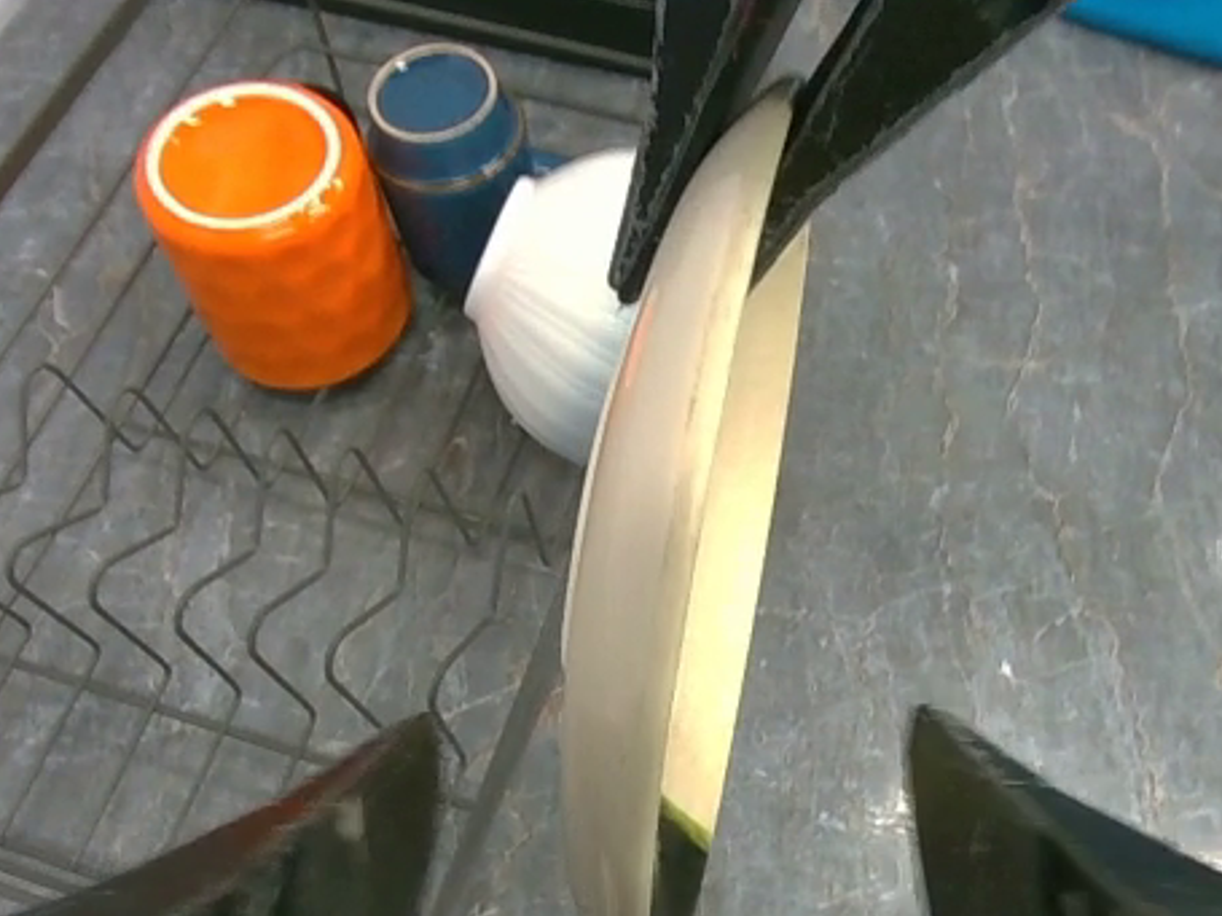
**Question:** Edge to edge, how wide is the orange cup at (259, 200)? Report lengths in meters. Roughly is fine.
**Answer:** Around 0.08 meters.

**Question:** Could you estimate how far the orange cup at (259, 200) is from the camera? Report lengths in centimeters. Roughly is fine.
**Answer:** Around 38 centimeters.

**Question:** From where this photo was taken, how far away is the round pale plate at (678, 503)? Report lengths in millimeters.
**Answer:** Around 108 millimeters.

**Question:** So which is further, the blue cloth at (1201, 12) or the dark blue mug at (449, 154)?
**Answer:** The blue cloth.

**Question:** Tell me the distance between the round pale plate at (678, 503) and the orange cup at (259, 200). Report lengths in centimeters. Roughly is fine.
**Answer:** Around 34 centimeters.

